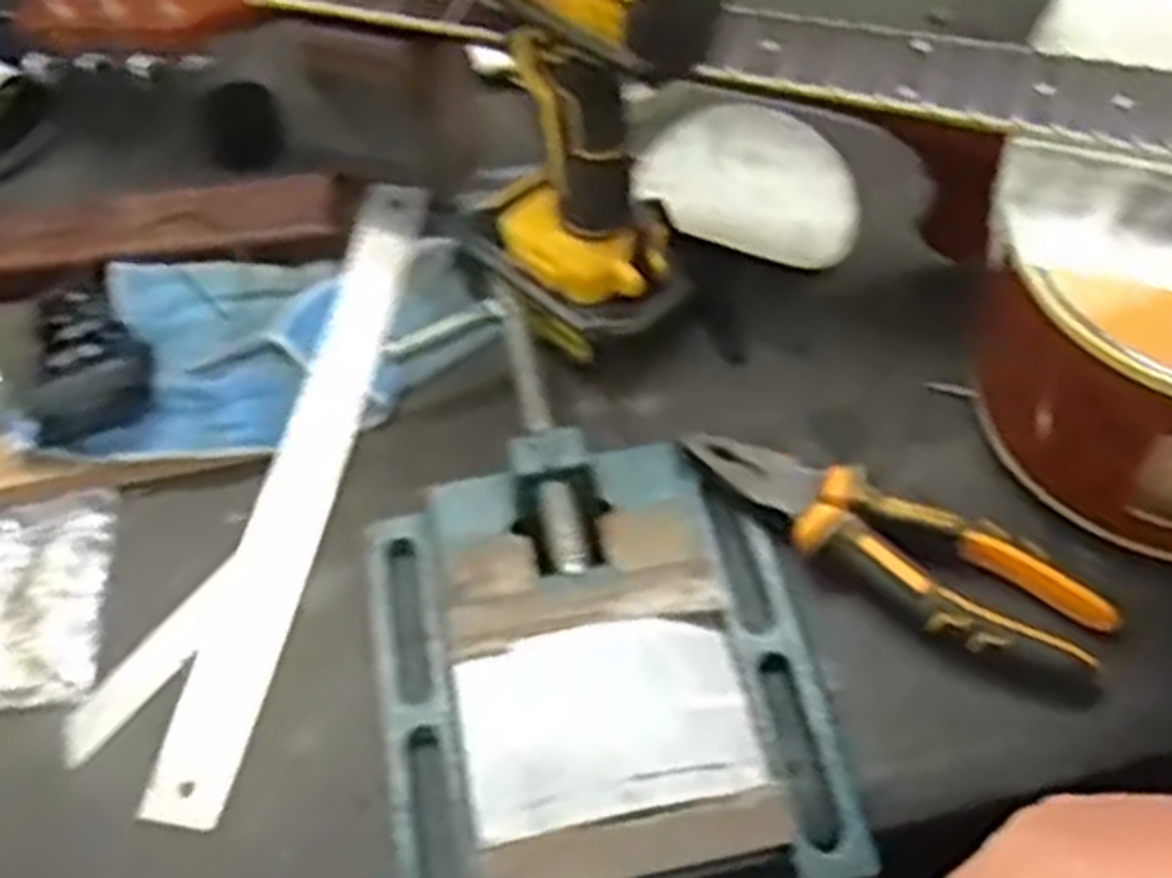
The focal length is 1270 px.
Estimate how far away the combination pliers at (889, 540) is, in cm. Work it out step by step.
Edges: (682, 449), (1095, 656)
Real size across the view ≈ 18.5 cm
Size in pixels = √((1095 - 682)² + (656 - 449)²) = 462 px
Distance = focal length · real size / size in pixels = 1270 · 18.5 / 462 = 50.9 cm
